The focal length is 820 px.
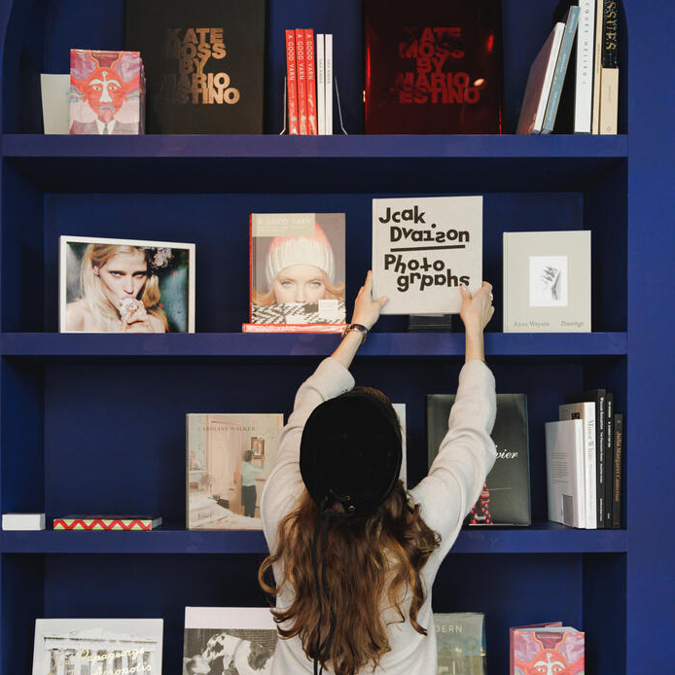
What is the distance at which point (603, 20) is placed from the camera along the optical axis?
6.63 ft

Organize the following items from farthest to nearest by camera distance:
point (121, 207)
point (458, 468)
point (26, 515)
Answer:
1. point (121, 207)
2. point (26, 515)
3. point (458, 468)

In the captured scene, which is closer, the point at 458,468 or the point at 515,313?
the point at 458,468

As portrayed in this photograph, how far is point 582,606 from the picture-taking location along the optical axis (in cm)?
224

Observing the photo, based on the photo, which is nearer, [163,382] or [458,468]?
[458,468]

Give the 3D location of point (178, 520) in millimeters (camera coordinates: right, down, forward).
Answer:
(-434, 500, 2232)

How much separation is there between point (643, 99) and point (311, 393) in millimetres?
1083

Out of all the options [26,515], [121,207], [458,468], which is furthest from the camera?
[121,207]

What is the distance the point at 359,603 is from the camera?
143 cm

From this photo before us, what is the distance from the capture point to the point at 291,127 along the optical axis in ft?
6.63

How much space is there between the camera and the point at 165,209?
2.30m

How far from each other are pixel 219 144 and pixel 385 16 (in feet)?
2.00

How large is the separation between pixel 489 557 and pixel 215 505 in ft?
2.54

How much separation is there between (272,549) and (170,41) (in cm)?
137

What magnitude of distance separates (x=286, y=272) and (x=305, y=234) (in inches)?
4.2

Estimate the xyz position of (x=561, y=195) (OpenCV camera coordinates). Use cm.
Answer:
(63, -40, 232)

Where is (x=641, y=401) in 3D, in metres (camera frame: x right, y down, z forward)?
(0.72, 0.15, 1.97)

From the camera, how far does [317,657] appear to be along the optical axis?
1.44 meters

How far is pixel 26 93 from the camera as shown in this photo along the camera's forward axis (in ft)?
7.04

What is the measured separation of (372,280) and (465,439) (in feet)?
1.65

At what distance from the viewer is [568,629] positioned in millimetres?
2024

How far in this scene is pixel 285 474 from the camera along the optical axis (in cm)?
157

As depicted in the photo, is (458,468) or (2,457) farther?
(2,457)
